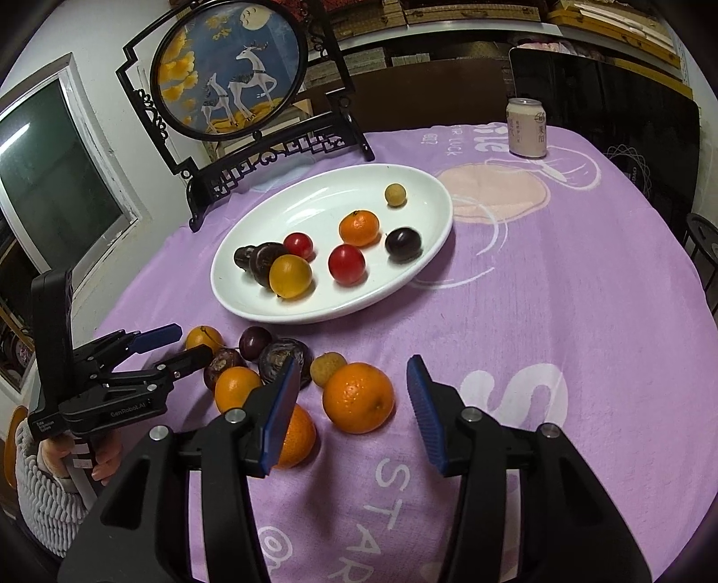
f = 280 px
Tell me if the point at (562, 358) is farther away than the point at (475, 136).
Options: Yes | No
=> No
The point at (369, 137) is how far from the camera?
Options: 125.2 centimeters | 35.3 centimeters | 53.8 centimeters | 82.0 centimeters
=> 53.8 centimeters
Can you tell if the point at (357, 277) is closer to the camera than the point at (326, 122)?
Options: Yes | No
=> Yes
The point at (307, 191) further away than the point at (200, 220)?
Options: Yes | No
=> No
